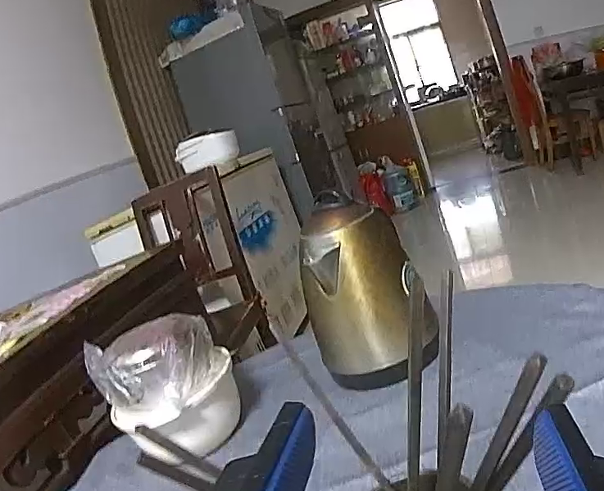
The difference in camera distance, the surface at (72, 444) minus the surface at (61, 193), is -1.36 m.
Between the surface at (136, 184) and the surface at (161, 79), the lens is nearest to the surface at (136, 184).
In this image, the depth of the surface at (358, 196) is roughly 4.00 m.
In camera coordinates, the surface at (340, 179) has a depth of 3.72 m.
